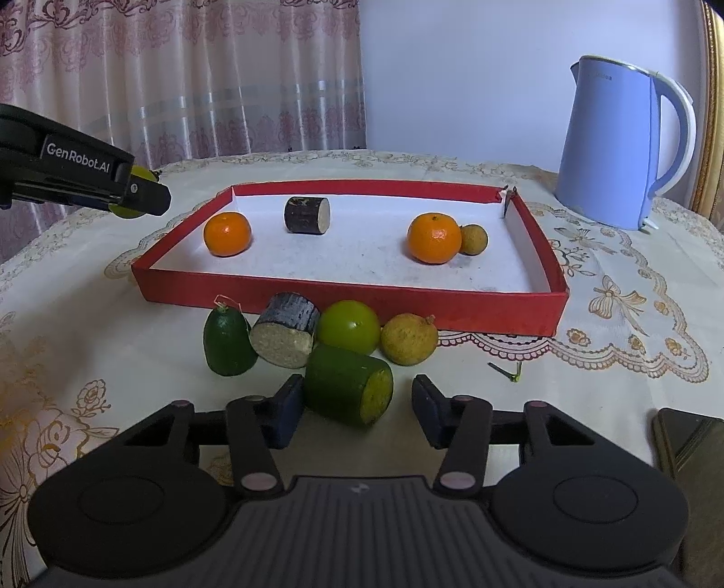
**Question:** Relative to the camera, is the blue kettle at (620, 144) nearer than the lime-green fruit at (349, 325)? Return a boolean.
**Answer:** False

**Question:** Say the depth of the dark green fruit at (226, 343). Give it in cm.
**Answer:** 16.8 cm

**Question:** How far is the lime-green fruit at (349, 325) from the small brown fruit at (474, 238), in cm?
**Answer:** 14.7 cm

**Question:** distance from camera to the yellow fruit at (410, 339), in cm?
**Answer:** 17.1 cm

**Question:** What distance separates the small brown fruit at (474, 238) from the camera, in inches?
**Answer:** 10.2 in

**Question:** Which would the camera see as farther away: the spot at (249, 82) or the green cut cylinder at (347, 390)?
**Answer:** The spot at (249, 82)

